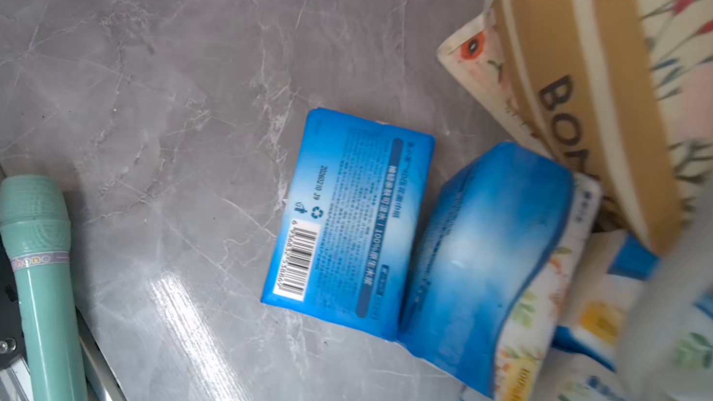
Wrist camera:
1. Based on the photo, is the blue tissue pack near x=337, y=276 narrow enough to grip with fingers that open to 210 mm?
yes
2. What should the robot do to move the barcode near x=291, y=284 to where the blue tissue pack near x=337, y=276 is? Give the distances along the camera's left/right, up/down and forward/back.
right: 28 mm / up: 5 mm / back: 1 mm
